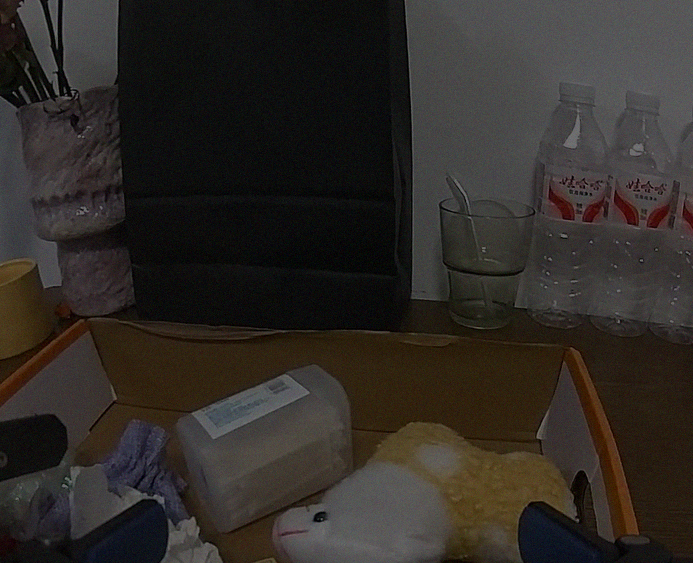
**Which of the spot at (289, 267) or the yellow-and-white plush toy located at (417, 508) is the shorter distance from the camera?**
the yellow-and-white plush toy located at (417, 508)

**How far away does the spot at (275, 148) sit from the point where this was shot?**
~42.4 cm

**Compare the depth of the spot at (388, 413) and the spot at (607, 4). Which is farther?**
the spot at (607, 4)

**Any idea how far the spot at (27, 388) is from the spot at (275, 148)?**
~25.9 cm

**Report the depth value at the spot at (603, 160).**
~42.3 cm

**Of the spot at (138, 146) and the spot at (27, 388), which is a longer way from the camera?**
the spot at (138, 146)

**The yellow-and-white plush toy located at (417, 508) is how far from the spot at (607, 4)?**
~46.2 cm

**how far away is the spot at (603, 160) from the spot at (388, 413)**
~29.0 cm

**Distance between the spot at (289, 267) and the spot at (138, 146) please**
~17.9 cm

